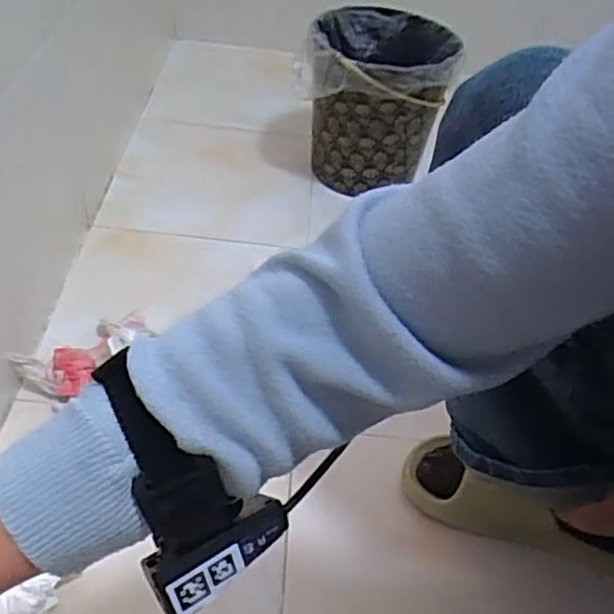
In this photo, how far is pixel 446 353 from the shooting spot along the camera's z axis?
0.970 ft

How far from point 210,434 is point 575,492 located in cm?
38.7

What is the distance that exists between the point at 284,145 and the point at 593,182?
3.442 ft

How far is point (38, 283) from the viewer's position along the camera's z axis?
774mm

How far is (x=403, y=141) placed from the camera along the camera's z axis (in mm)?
1021

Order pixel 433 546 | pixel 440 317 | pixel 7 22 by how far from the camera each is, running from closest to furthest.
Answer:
pixel 440 317, pixel 433 546, pixel 7 22

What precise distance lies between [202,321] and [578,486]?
39.4 centimetres

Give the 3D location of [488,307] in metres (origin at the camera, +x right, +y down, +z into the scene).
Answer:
(0.072, 0.000, 0.268)

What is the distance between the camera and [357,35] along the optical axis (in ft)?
3.526

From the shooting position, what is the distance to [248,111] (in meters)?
1.364

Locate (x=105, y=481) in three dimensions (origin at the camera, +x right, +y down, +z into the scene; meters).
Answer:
(-0.083, 0.072, 0.279)

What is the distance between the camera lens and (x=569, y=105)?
0.236 metres

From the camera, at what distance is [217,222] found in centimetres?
112.2

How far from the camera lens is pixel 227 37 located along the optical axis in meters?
1.588

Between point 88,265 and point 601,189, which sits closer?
point 601,189

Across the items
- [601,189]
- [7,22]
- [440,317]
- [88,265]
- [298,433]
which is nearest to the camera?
[601,189]

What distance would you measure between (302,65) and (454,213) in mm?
808

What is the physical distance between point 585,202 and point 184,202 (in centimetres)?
91.6

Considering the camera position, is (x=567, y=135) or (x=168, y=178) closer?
(x=567, y=135)

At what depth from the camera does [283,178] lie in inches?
45.06

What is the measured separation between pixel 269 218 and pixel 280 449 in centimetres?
86.8

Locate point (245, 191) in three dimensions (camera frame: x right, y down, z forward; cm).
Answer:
(-10.4, -19.3, 113.1)

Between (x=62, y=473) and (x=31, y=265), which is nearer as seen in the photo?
(x=62, y=473)
